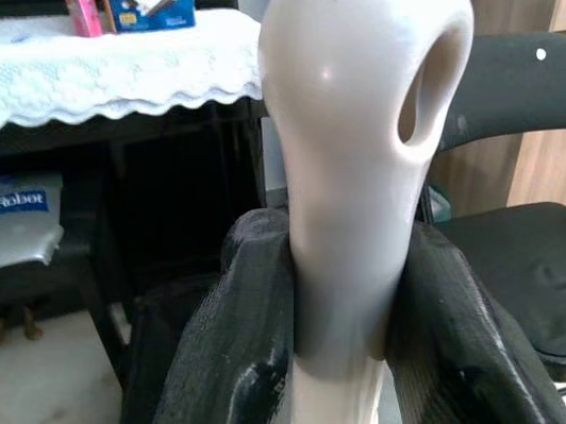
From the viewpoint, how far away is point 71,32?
2.337 ft

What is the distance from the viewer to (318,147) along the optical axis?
0.198 feet

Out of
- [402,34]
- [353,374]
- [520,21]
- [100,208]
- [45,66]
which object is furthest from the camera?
[520,21]

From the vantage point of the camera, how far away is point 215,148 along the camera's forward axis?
3.050 feet

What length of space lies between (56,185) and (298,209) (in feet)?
2.788

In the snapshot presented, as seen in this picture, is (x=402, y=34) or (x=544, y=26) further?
(x=544, y=26)

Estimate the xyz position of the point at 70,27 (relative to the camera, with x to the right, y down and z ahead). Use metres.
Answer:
(-0.357, -0.313, 0.738)

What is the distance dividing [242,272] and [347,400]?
4.2 centimetres

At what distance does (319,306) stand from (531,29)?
3.935ft

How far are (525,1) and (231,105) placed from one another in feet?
2.625

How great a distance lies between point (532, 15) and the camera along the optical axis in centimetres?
99.4

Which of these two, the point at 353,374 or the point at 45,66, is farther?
the point at 45,66

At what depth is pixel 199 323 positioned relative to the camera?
0.065m

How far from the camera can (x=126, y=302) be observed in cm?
105.9

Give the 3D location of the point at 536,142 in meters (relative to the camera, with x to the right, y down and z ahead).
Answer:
(0.689, -0.188, 1.127)

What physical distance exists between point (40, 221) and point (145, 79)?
0.296 metres

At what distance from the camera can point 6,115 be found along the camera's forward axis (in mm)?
650

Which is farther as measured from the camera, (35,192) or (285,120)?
(35,192)

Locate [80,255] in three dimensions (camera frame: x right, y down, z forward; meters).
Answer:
(-0.334, 0.071, 0.735)

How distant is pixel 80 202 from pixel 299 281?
0.827m

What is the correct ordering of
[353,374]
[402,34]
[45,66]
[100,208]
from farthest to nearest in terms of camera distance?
1. [100,208]
2. [45,66]
3. [353,374]
4. [402,34]

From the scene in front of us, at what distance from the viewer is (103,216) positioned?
32.51 inches

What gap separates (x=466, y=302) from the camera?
62 mm
